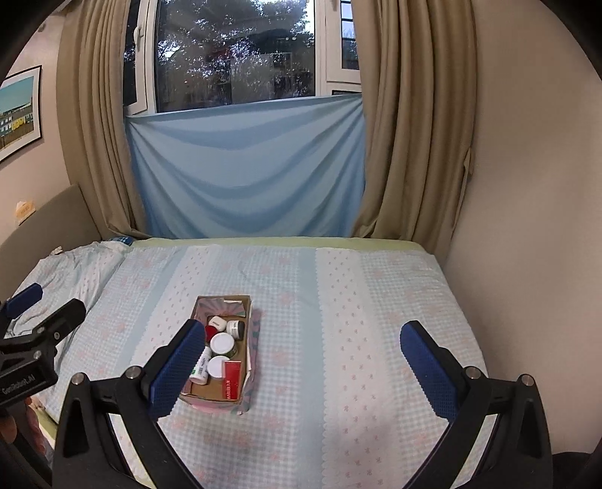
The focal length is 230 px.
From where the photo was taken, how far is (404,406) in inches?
17.92

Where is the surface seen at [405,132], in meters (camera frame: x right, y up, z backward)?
(0.420, 0.492, -0.762)

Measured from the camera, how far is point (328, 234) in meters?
1.288

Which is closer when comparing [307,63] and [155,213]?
[307,63]

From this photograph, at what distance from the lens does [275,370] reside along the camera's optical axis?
1.853ft

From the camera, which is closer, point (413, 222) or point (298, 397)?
point (298, 397)

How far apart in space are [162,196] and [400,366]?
141.3 centimetres

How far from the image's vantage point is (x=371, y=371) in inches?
21.70

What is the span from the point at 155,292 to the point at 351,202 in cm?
101.8

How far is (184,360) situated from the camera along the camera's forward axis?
0.266ft

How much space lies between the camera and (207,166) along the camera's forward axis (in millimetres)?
1063

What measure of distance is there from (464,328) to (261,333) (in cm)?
68.0

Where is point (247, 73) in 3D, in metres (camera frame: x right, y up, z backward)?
(-0.251, 0.853, -0.813)

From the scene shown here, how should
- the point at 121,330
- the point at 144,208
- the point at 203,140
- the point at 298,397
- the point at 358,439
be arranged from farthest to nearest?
the point at 144,208
the point at 203,140
the point at 121,330
the point at 298,397
the point at 358,439

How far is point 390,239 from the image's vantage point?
105.7cm

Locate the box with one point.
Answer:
(216, 399)

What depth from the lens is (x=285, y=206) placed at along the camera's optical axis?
1193 mm

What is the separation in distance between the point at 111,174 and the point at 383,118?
132.2 centimetres
